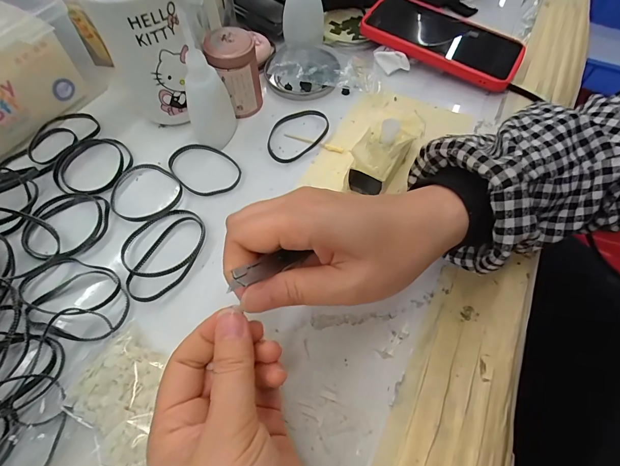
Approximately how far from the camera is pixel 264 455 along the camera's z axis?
0.468ft

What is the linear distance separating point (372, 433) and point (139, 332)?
0.529 feet

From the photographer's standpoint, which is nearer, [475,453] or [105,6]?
[475,453]

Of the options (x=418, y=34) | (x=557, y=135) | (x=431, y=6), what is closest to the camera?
(x=557, y=135)

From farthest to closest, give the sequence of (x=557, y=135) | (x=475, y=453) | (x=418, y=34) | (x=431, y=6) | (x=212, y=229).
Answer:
(x=418, y=34) > (x=431, y=6) > (x=212, y=229) > (x=557, y=135) > (x=475, y=453)

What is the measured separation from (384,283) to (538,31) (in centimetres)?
40.8

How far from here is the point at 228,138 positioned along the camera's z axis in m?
0.318

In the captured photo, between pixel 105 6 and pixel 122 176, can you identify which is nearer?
pixel 105 6

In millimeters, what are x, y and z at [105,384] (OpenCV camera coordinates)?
(-125, 93, 209)

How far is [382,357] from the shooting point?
227 mm

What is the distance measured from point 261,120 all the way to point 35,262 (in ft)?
0.742

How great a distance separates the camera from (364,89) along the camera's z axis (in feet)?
1.141

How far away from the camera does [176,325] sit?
0.235 m

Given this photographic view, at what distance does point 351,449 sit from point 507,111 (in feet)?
1.092

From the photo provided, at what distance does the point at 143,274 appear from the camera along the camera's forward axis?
0.246 metres

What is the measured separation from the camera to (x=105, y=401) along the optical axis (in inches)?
8.11

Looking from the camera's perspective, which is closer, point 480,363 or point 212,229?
point 480,363

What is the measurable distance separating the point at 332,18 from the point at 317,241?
0.372 meters

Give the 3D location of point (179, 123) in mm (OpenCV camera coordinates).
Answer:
(-125, -105, 329)

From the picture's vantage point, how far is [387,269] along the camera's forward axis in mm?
176

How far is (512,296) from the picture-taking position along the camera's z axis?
0.250m

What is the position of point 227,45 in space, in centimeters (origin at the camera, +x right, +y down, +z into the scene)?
(-7.0, -16.0, 29.2)

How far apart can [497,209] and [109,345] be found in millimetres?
248
